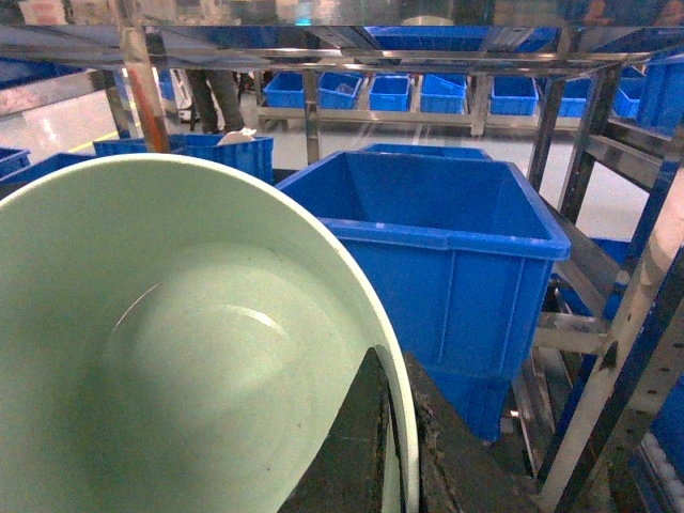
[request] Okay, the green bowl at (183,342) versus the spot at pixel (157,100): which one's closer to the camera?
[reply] That's the green bowl at (183,342).
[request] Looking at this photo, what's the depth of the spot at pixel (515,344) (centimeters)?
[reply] Somewhere near 48.2 cm.
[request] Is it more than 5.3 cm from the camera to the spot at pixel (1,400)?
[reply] Yes
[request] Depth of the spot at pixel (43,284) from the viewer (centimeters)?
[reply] Maybe 10.9 cm.
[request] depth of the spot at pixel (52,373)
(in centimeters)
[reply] It's about 12.0 cm away.
